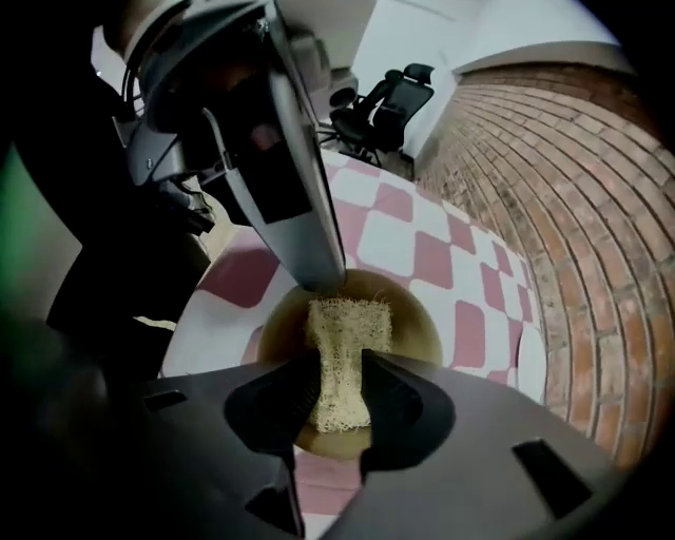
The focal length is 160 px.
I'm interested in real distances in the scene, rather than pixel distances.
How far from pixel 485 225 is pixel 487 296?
51.0 cm

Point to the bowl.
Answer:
[413, 317]

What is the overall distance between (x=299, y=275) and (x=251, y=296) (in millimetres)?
87

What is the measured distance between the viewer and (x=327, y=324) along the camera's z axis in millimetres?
114

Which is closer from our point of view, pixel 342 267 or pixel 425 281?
pixel 342 267

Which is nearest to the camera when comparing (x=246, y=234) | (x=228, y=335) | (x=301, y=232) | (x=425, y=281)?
(x=301, y=232)

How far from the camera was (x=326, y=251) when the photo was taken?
72mm

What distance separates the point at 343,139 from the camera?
119.5 cm

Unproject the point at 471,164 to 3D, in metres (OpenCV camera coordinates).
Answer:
(0.743, -0.621, 0.650)

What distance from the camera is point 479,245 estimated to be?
0.250m

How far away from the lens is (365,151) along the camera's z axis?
1.399m

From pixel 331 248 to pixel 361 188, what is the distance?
0.210 meters

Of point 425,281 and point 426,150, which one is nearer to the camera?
point 425,281

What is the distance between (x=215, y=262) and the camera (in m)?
0.143

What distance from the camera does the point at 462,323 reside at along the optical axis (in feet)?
0.556

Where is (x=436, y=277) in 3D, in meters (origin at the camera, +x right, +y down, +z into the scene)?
(0.123, 0.006, 0.190)

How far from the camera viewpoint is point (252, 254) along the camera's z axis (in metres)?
0.155

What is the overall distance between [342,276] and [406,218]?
19.1 centimetres
